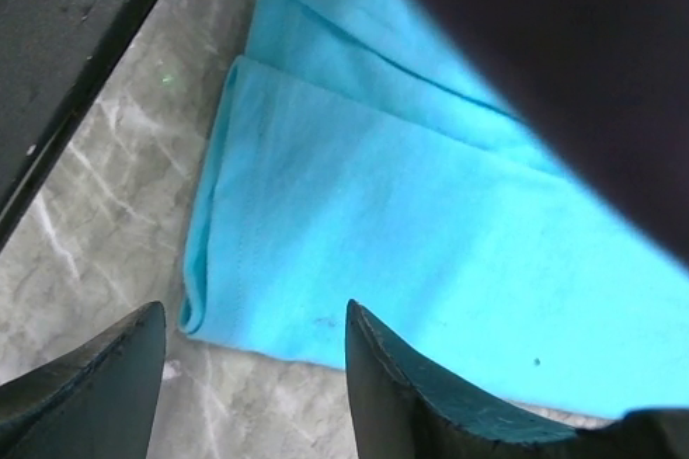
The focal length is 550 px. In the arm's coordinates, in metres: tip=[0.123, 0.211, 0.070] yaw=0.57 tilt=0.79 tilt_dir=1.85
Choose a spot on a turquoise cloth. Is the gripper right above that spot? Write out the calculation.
Turquoise cloth: pixel (371, 177)
Where the gripper would land: (215, 279)
Error right in the image ≈ 0.064 m
Error up in the image ≈ 0.036 m
Image right, in the arm's axes = (cos(yaw), sin(yaw)) = (cos(0.57), sin(0.57)) = (0.842, 0.540)
Image up, in the arm's axes = (-sin(yaw), cos(yaw)) = (-0.540, 0.842)
Move = error right * image right + error up * image up = 0.064 * (0.842, 0.540) + 0.036 * (-0.540, 0.842) = (0.034, 0.065) m
Target = tip + move = (0.123, 0.211) + (0.034, 0.065) = (0.157, 0.276) m
Length of the move = sqrt(0.034^2 + 0.065^2) = 0.073 m
Lined up (within 0.02 m)? 0.073 >= 0.02, so no
